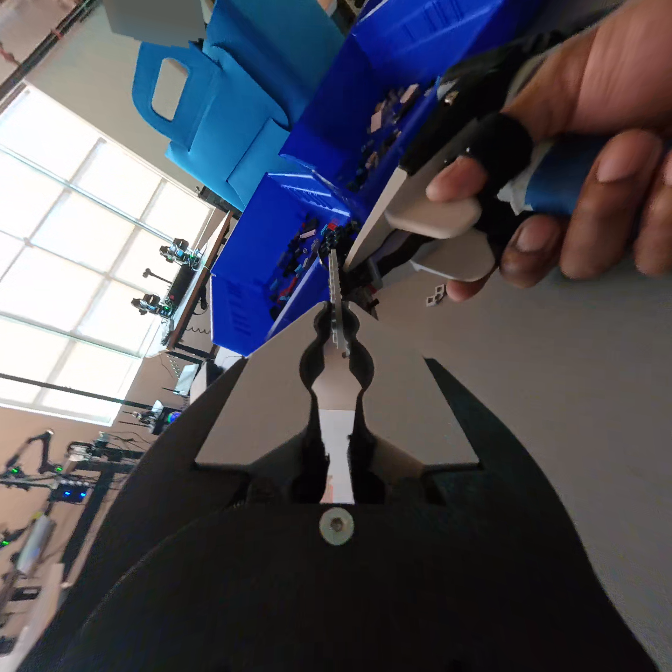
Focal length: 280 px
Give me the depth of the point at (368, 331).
The range from the camera to the point at (368, 331) is 109 millimetres.
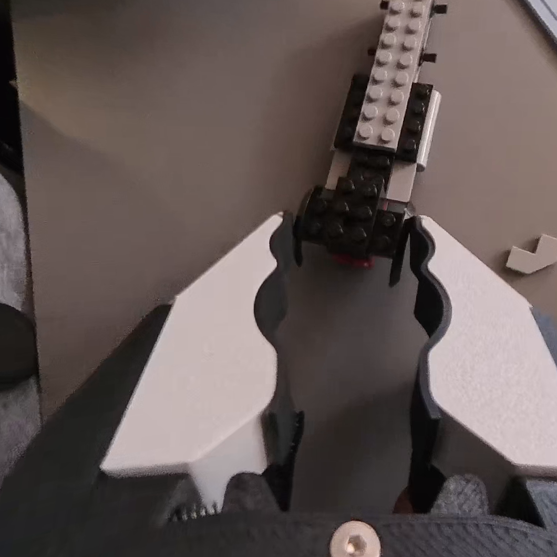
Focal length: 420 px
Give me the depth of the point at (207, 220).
The range from the camera to the point at (207, 220) is 183 millimetres.
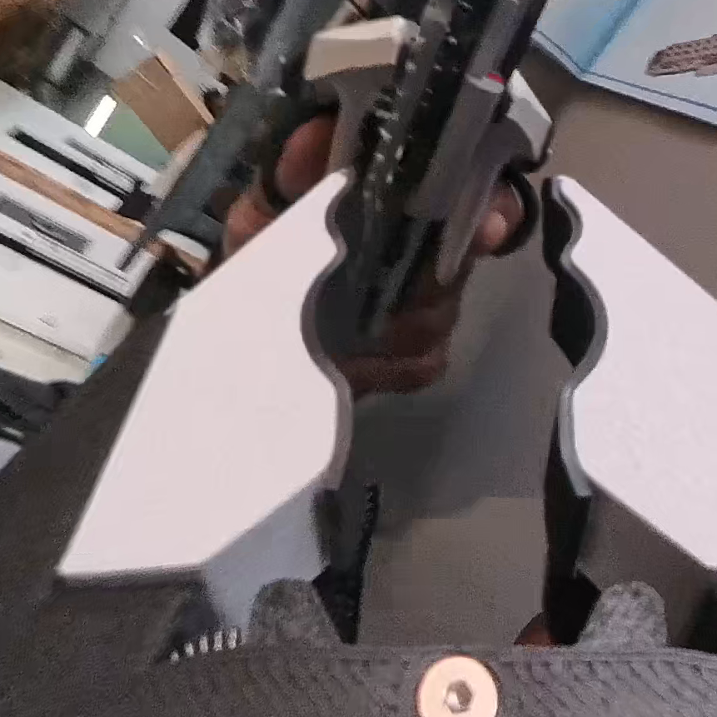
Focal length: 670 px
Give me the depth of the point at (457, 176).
The range from the camera to the point at (457, 176) is 137 millimetres.
